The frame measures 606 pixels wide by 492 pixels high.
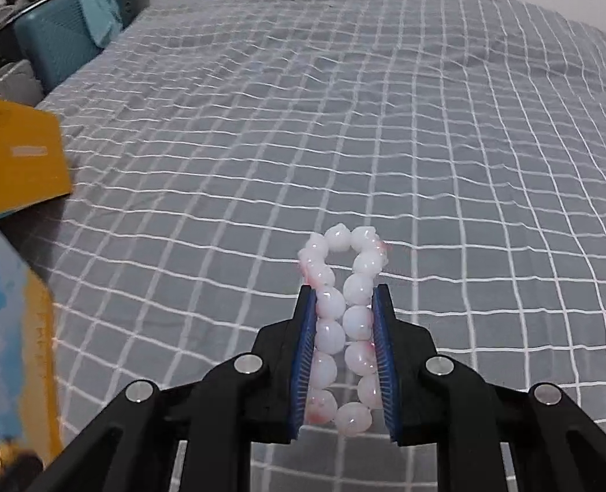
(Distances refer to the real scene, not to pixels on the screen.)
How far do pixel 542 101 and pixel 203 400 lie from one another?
2.288 feet

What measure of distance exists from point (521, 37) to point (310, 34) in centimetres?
49.8

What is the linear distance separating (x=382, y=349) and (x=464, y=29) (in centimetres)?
81.7

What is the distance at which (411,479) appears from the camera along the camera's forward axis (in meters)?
0.206

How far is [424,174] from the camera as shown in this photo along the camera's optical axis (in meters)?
0.406

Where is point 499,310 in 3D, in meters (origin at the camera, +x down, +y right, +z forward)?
(0.061, 0.170, 0.276)

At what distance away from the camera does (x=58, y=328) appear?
30.6cm

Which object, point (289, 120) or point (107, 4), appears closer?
point (289, 120)

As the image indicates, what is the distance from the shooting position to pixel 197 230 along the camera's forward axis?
37.2 centimetres

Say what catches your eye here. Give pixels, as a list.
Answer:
- teal suitcase [61,30]
- white-pink bead bracelet [344,290]

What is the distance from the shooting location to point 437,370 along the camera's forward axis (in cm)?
7.6

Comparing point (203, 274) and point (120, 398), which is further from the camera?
point (203, 274)

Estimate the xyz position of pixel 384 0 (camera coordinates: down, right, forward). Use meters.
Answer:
(-0.632, 0.195, 0.746)

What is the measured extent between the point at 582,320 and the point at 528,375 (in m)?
0.084

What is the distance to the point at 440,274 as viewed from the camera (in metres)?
0.310

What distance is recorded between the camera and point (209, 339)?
0.295 meters

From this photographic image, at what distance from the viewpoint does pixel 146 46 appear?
783 mm

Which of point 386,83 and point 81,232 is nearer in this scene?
point 81,232
